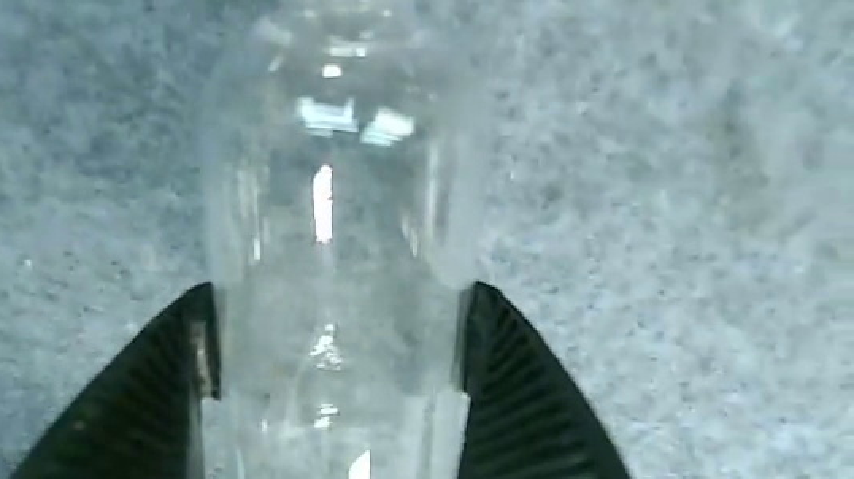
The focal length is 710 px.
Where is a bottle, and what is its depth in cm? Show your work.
Pixel: (343, 149)
Endpoints: (207, 222), (477, 222)
Apparent size = 477 − 207 = 270 px
Actual size ≈ 4.8 cm
Distance = focal length × actual size / apparent size = 710 × 4.8 / 270 = 12.6 cm
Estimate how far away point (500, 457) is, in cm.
8.9
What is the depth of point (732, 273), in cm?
13.1
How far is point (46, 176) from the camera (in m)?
0.132
